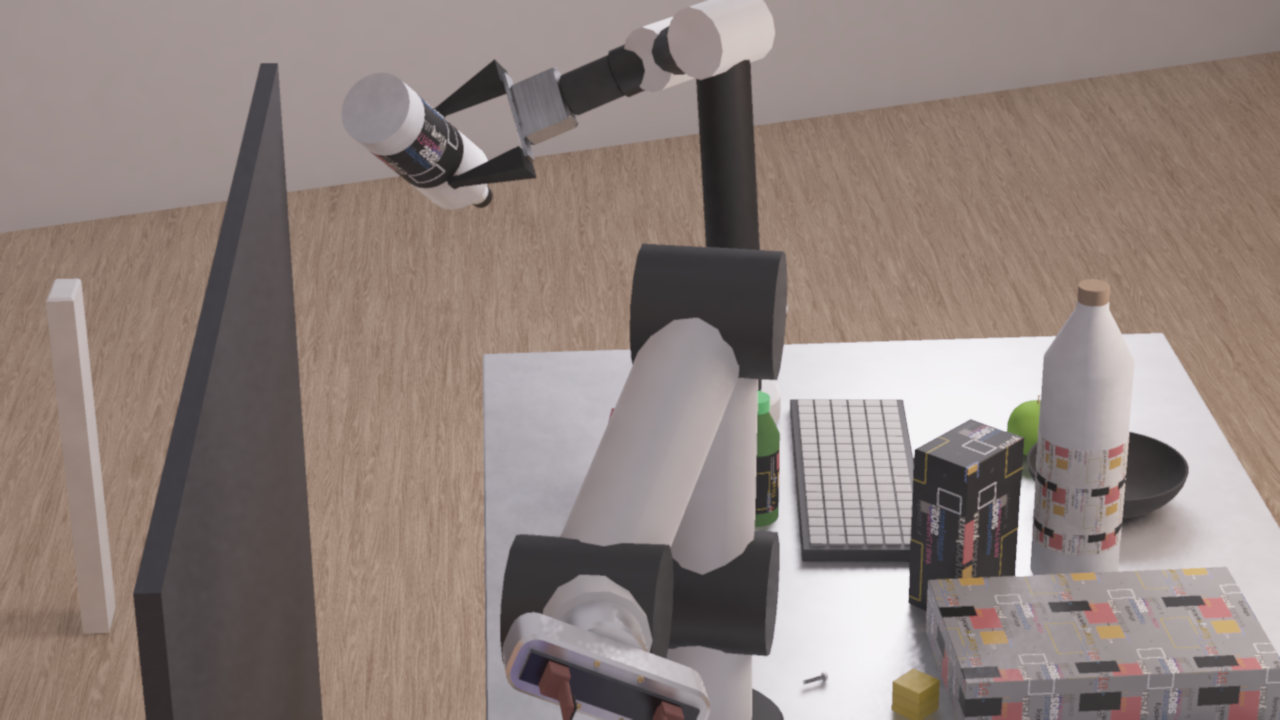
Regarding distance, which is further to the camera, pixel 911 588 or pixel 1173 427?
pixel 1173 427

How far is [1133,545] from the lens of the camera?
2640 millimetres

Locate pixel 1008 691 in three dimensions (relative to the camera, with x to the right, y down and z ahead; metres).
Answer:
(0.330, 0.296, 2.300)

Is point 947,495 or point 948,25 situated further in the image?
point 948,25

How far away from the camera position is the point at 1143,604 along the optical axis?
7.931 ft

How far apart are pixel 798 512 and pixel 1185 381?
0.579 metres

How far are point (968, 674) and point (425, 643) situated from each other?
1563 millimetres

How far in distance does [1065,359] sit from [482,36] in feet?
10.301

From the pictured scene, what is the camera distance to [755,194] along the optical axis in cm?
280.3

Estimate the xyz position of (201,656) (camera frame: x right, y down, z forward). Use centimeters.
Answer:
(-35.0, 23.6, 205.1)

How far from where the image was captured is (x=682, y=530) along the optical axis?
7.121 ft

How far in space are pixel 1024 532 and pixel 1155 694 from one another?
380 mm

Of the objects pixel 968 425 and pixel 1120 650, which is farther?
pixel 968 425

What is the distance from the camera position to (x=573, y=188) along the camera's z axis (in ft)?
17.795

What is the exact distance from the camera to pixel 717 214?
9.172ft

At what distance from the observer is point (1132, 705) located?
91.19 inches

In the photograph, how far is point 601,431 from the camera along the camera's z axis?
9.479 feet
